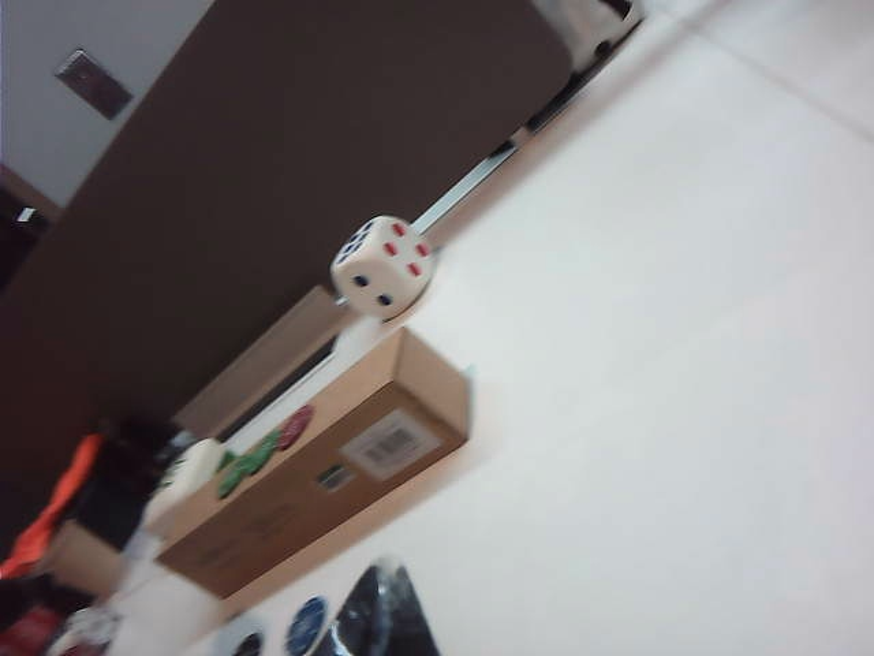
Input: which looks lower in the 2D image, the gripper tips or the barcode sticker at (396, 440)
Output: The gripper tips.
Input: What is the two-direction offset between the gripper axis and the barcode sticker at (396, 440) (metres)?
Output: 0.028 m left, 0.197 m down.
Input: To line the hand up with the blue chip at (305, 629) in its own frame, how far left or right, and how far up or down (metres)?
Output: 0.085 m left, 0.296 m down.
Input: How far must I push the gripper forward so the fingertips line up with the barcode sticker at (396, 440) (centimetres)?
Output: 24.7 cm.
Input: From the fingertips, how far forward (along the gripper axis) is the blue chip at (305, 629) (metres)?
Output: 0.178 m.
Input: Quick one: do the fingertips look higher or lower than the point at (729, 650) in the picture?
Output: Higher.
